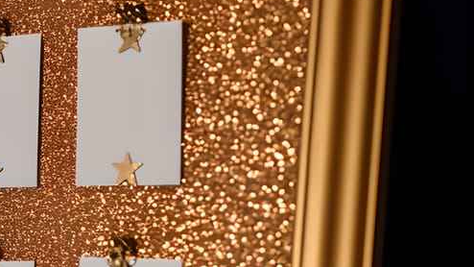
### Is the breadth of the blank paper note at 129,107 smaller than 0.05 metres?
No.

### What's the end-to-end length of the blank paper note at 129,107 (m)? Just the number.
0.11

